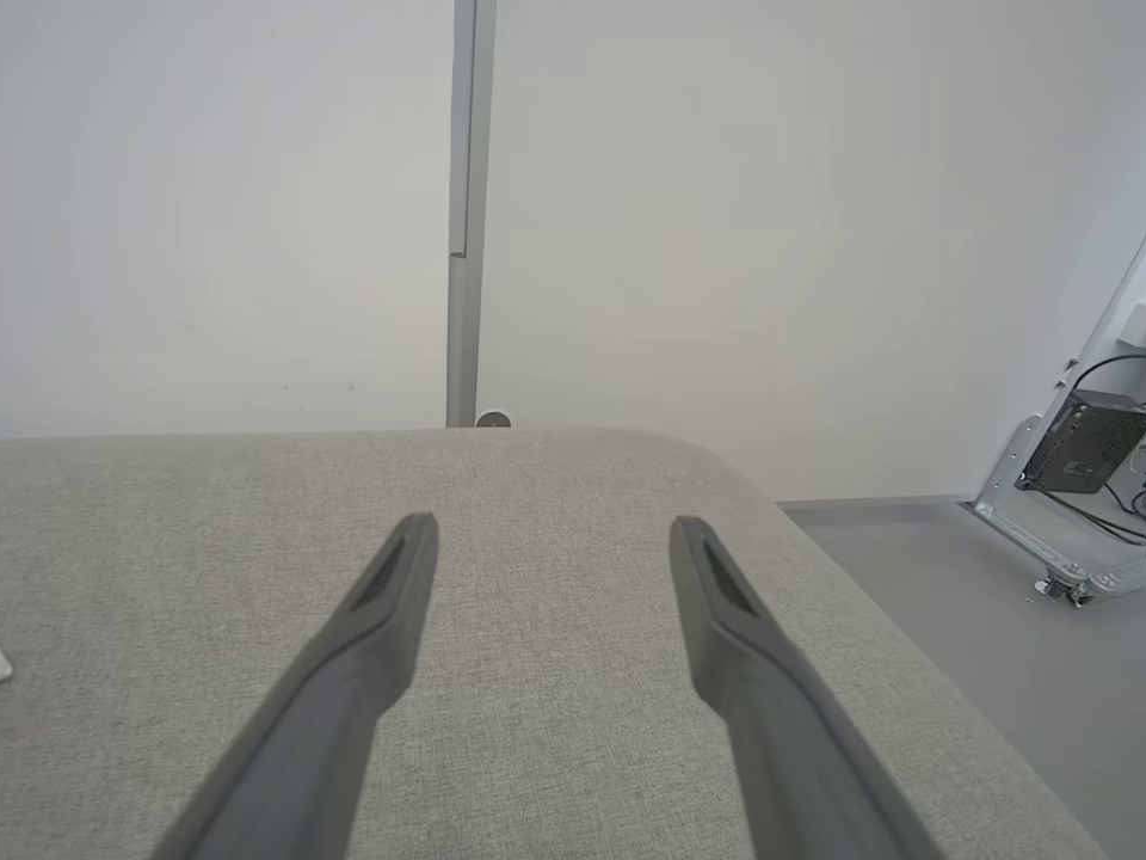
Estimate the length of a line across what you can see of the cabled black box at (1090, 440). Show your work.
True span ≈ 23.9 cm
Edges: (1054, 491), (1123, 394)
Span in pixels = sqrt((1123 - 1054)^2 + (491 - 394)^2) = 119 px
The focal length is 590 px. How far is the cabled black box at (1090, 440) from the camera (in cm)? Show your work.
Distance = focal length * true span / span in pixels = 590 * 23.9 / 119 = 118.5 cm
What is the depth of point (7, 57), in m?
0.419
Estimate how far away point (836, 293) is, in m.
0.762
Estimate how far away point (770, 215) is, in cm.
68.4
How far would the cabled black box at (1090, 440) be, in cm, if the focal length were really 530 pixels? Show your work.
Distance = focal length * true span / span in pixels = 530 * 23.9 / 119 = 106.4 cm
